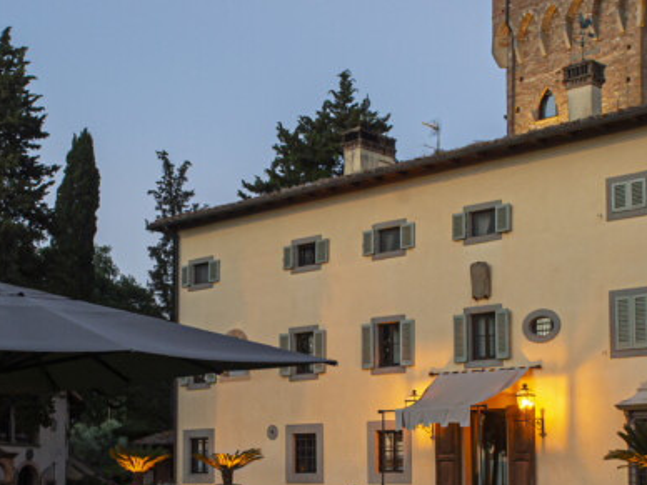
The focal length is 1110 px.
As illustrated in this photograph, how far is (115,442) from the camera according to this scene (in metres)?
46.3

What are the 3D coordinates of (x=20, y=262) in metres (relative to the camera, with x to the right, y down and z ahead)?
(-10.29, 0.68, 37.27)

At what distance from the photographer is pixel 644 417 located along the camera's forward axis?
23.1 m

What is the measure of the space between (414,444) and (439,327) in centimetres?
285

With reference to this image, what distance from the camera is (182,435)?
31.5 meters

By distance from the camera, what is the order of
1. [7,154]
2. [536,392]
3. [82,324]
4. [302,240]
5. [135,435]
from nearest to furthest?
[82,324], [536,392], [302,240], [7,154], [135,435]

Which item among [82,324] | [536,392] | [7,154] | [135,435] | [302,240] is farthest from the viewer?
[135,435]

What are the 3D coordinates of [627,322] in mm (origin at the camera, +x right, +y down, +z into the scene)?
(6371, 1716, 23634)

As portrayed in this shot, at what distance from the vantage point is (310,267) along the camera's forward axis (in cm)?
2937

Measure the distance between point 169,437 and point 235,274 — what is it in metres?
11.0

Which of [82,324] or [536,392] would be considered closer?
[82,324]

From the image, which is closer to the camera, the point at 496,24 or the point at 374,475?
the point at 374,475

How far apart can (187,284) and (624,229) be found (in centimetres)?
1321

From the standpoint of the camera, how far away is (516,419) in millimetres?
24942

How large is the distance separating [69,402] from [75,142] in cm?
1061

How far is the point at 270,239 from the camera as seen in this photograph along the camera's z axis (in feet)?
99.6

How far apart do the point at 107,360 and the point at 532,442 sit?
16.5 m

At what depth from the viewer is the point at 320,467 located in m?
27.9

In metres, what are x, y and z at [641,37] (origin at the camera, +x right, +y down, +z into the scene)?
(10.38, -6.63, 38.08)

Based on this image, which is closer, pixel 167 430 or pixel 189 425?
pixel 189 425

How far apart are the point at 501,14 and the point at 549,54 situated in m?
2.72

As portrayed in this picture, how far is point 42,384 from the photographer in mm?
10947

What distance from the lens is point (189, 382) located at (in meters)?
30.9
